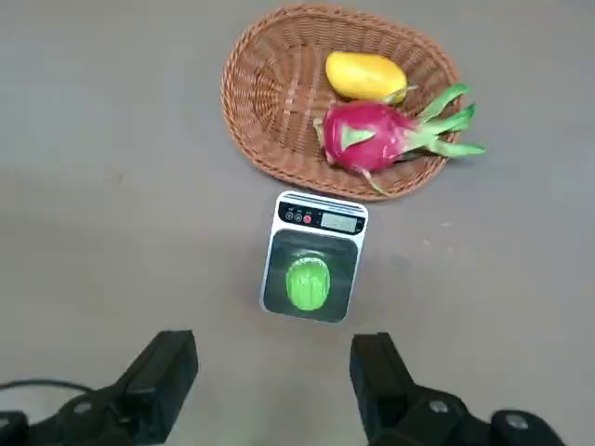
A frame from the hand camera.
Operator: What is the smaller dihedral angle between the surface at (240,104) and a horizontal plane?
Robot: Approximately 68 deg.
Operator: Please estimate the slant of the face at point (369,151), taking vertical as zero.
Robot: Approximately 55 deg.
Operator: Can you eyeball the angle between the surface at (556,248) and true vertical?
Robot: Approximately 90 deg.
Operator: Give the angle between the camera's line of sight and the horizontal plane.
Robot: Approximately 82 deg.
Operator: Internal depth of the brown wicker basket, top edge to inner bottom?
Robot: Approximately 6 centimeters.
